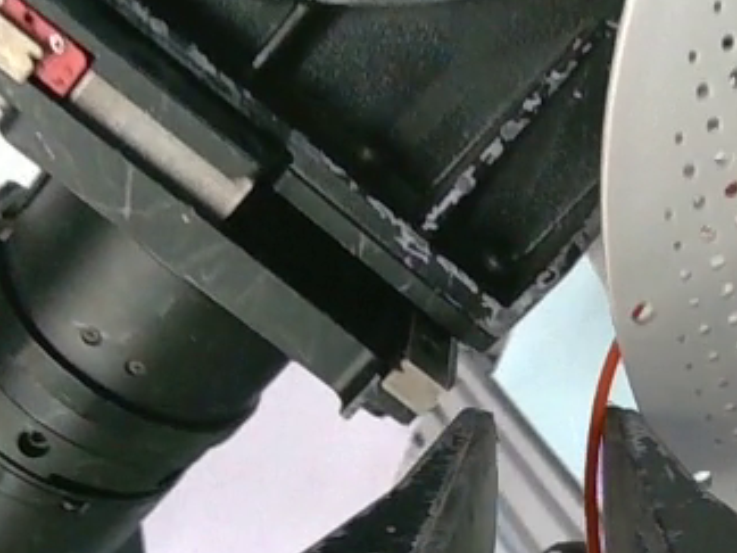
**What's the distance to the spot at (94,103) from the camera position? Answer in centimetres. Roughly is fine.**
Approx. 16 cm

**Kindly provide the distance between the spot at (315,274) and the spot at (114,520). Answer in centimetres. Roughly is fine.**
Approx. 8 cm

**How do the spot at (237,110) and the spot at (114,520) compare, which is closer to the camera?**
The spot at (237,110)

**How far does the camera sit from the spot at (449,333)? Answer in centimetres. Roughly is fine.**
Approx. 18 cm

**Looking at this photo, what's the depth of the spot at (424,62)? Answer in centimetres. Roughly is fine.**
Approx. 17 cm

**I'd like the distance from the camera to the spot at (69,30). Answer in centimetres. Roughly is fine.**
Approx. 16 cm

